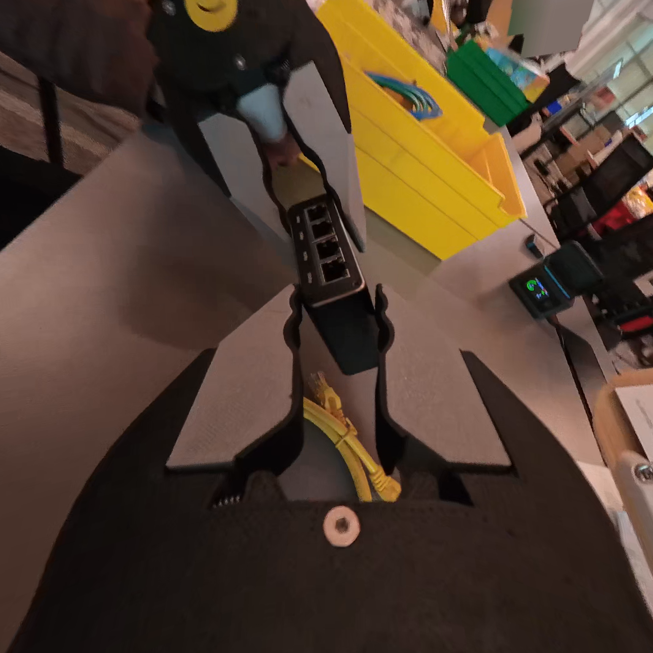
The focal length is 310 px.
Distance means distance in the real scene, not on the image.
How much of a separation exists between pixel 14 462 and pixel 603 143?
6.95m

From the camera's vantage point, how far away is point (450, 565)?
46mm

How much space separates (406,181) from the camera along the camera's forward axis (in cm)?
30.3

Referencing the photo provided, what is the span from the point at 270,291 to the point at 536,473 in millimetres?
196

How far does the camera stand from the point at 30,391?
0.467 ft

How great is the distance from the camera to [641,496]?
0.658 feet

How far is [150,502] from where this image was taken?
2.32 inches

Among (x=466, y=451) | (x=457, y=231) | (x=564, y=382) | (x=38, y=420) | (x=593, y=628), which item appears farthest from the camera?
(x=564, y=382)

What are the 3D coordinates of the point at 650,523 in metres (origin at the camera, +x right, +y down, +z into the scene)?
(0.213, 0.129, 0.196)

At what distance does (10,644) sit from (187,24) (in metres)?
0.27

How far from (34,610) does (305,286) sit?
108 millimetres

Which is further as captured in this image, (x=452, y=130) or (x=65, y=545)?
(x=452, y=130)

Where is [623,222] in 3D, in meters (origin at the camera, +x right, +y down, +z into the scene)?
(1.983, -0.701, 1.926)

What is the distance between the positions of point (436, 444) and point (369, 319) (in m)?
0.07

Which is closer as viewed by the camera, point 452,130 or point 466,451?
point 466,451

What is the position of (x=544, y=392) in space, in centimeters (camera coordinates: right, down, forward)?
(27.1, 8.0, 36.9)

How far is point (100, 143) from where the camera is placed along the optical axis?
1.08m

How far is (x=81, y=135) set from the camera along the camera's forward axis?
1.05m

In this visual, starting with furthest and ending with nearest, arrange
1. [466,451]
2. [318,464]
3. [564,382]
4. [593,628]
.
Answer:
[564,382] → [318,464] → [466,451] → [593,628]

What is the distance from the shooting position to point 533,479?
60mm

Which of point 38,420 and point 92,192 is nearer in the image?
point 38,420

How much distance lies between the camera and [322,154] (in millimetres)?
165

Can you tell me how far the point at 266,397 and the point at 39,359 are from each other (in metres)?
0.14
